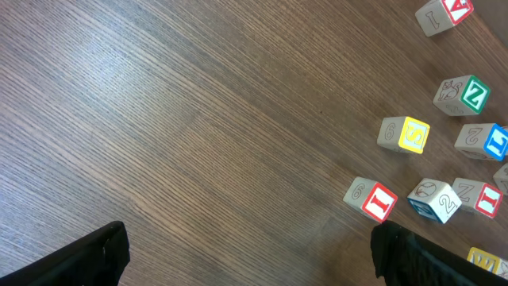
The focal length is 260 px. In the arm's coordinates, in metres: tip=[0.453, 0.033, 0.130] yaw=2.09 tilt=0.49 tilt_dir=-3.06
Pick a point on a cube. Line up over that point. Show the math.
Cube: at (434, 201)
Where the gripper would land: (219, 178)
Offset right in the picture ≈ 0.209 m
Offset up in the picture ≈ -0.024 m
Picture right, in the arm's axes = (cos(yaw), sin(yaw)) = (cos(2.09), sin(2.09)) = (-0.496, 0.868)
Picture up, in the arm's axes = (-sin(yaw), cos(yaw)) = (-0.868, -0.496)
Move = offset right * picture right + offset up * picture up = 0.209 * (-0.496, 0.868) + (-0.024) * (-0.868, -0.496) = (-0.083, 0.193) m
New position = tip + move = (0.453, 0.033) + (-0.083, 0.193) = (0.370, 0.226) m
Length of the move = sqrt((-0.083)^2 + 0.193^2) = 0.210 m
Already lined up (within 0.02 m)? 0.210 >= 0.02, so no
